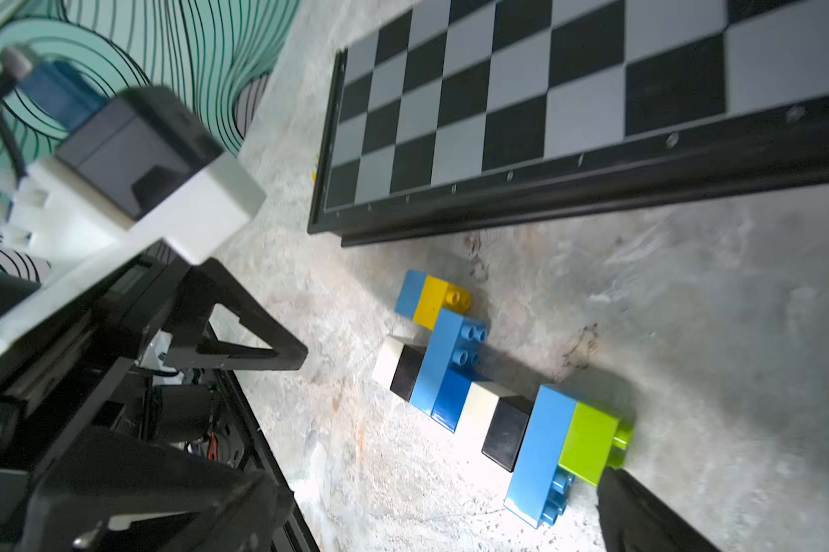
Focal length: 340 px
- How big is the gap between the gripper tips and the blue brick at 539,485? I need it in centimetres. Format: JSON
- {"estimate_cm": 9.8}
